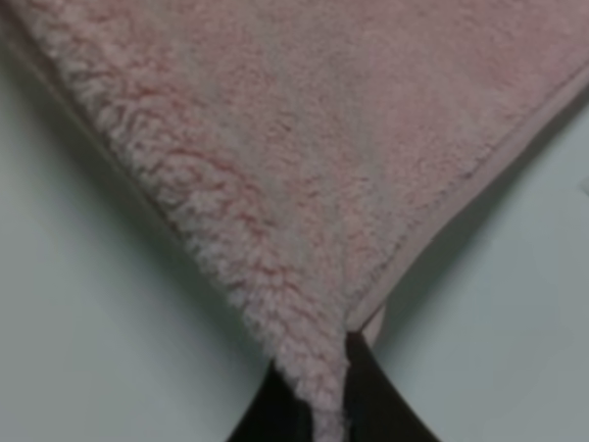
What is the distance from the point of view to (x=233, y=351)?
0.698ft

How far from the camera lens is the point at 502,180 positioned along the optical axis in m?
0.225

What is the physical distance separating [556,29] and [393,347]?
133 millimetres

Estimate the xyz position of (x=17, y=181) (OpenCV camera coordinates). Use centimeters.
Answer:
(-9.0, -1.3, 20.5)

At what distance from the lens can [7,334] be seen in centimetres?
20.3

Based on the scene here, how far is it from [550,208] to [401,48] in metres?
0.080

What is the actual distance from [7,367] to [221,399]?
0.228ft

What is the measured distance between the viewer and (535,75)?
0.756ft

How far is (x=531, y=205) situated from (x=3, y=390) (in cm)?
19.1

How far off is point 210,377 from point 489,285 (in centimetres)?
10.4

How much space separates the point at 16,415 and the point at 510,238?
0.586 ft

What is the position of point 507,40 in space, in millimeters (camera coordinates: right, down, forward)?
(79, -67, 232)

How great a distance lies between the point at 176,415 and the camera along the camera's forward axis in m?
0.209

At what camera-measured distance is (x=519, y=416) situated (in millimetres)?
225

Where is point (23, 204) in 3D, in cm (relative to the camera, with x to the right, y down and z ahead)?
(-8.8, -0.5, 20.5)

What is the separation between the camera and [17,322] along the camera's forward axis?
20.4 centimetres

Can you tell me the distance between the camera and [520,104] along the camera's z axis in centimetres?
22.7

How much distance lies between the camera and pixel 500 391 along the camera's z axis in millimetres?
224
